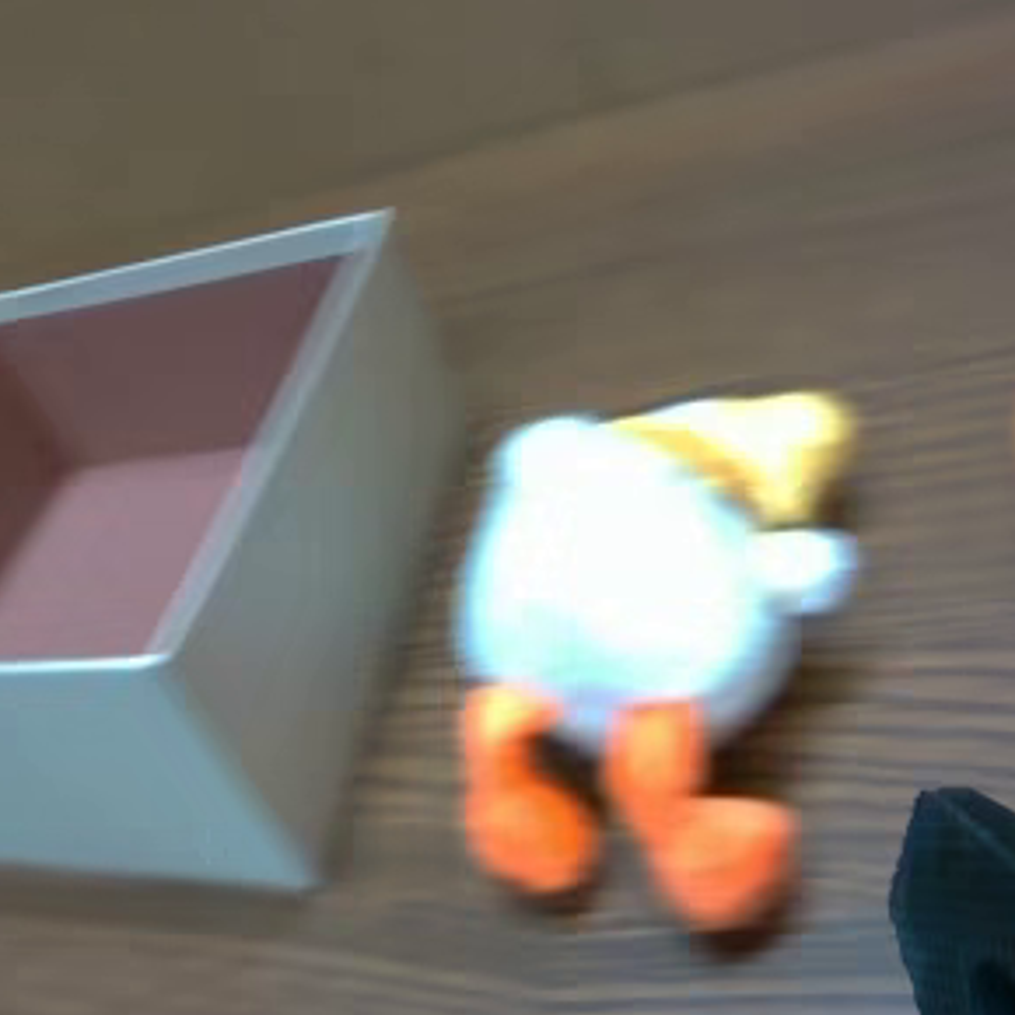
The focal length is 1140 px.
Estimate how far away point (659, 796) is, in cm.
24.2
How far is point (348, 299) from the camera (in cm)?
33.0
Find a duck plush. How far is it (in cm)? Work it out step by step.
Pixel: (645, 568)
Endpoints: (461, 604), (788, 667)
Size in pixels = √((788 − 461)² + (667 − 604)²) = 333 px
True size ≈ 7.5 cm
Distance from the camera = focal length × true size ÷ size in pixels = 1140 × 7.5 ÷ 333 = 25.7 cm
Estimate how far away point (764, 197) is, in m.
0.465
